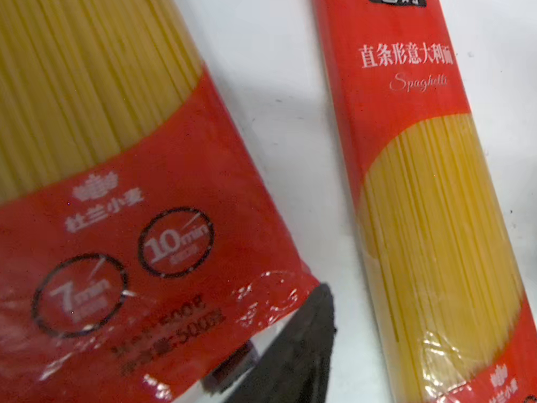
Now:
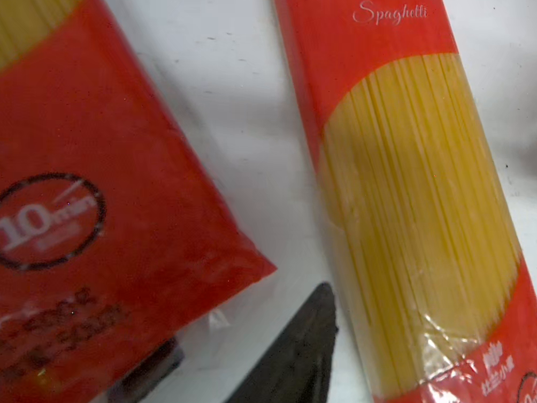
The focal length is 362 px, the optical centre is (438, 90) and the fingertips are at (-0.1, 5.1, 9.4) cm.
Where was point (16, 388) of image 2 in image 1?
[146, 369]
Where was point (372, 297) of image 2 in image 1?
[400, 318]
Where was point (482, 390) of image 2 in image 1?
out of view
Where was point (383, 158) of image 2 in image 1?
[411, 201]
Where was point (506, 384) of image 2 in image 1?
out of view
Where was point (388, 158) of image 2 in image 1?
[414, 202]
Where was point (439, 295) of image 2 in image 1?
[454, 320]
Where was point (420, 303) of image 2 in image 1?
[439, 325]
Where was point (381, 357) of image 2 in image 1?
[406, 371]
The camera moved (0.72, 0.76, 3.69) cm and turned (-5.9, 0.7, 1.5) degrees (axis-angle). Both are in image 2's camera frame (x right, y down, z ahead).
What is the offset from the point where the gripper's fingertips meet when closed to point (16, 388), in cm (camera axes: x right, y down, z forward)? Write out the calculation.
Match in image 1: (146, 369)
Lens distortion: small
Without the rotation = (146, 369) rotated by (5.9, -0.7, -1.5) degrees = (166, 323)
Disparity in x = 166 - 16 = 150 px
Pixels from centre = 166 - 438 = -272 px
Depth = (focal length * move right - pixels from centre * move ahead) / disparity = (362 * 0.72 - (-272) * 3.69) / 150 = (260.64 - (-1003.68)) / 150 = 1264.32 / 150 = 8.4 cm
Right of the camera ~ -9.8 cm
Down from the camera ~ 6.5 cm
From the fingertips = (right, down, depth) - fingertips = (-9.8, 6.5, 8.4) - (-0.1, 5.1, 9.4) = (-9.7, 1.4, -1.0) cm
If I closed now, would that point be between the fingertips? no
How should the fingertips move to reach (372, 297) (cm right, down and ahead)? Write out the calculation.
Match in image 1: (400, 318)
Lens distortion: small
Without the rotation = (400, 318) rotated by (5.9, -0.7, -1.5) degrees = (403, 270)
Disparity in x = 403 - 372 = 31 px
Pixels from centre = 403 - 438 = -35 px
Depth = (focal length * move right - pixels from centre * move ahead) / disparity = (362 * 0.72 - (-35) * 3.69) / 31 = (260.64 - (-129.15)) / 31 = 389.79 / 31 = 12.6 cm
Right of the camera ~ -2.3 cm
Down from the camera ~ 6.7 cm
From the fingertips = (right, down, depth) - fingertips = (-2.3, 6.7, 12.6) - (-0.1, 5.1, 9.4) = (-2.2, 1.6, 3.2) cm
If I closed now, would that point be between the fingertips? no
